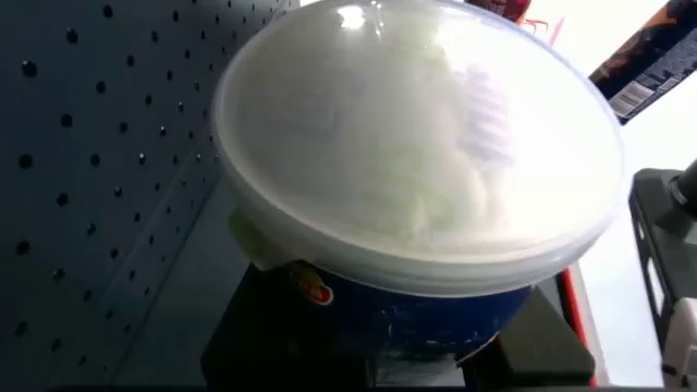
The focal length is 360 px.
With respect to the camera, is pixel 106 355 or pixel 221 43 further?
pixel 221 43

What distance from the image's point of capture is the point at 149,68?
229 mm

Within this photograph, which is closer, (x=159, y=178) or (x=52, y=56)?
(x=52, y=56)

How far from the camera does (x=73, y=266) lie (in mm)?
186

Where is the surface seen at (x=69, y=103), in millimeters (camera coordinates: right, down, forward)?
(-136, -48, 174)

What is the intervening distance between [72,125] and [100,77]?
0.107 ft

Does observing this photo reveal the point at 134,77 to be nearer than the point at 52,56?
No

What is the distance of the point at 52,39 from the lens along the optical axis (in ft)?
0.530

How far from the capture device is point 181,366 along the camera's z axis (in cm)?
22.8

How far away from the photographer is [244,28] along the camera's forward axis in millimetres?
353

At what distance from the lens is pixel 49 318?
0.575ft

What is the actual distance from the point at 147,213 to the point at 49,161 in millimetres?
81

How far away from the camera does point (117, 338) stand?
0.719ft

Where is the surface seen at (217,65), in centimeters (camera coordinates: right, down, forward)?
(-11.5, -12.1, 31.6)

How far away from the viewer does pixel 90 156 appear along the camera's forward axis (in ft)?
0.625

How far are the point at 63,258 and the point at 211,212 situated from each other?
0.132 meters

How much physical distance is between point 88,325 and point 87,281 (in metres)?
0.025

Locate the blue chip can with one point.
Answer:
[425,185]
